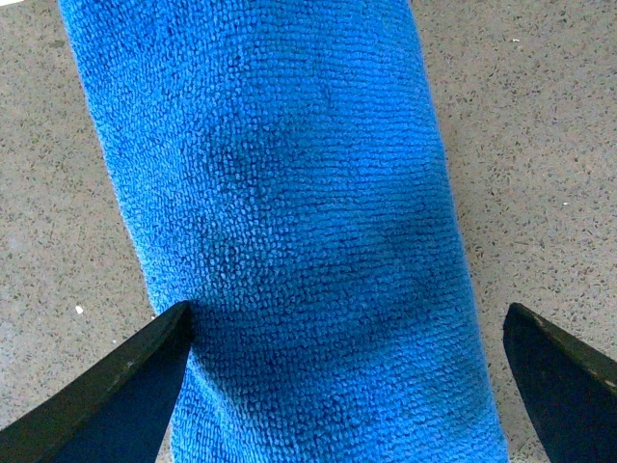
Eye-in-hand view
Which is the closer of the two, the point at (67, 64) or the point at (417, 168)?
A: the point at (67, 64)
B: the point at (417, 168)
B
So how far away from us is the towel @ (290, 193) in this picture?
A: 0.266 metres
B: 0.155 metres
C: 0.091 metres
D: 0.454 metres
C
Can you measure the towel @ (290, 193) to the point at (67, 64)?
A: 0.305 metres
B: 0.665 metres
A
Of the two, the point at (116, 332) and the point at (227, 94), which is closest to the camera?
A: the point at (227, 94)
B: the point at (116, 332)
A
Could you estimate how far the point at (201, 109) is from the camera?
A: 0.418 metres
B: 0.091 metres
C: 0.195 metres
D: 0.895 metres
B
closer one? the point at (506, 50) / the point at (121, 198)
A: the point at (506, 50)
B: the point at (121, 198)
B
